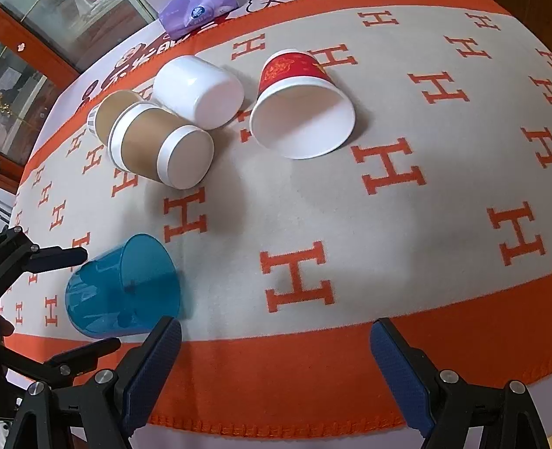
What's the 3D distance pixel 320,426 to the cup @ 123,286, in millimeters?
approx 166 millimeters

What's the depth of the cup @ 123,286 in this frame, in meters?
0.159 meters from the camera.

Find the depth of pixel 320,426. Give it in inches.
Its depth is about 5.6 inches.

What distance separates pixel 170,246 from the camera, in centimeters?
About 22.6 centimeters.

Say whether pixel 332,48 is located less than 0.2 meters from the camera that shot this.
No

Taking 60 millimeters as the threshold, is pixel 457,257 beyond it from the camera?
Yes

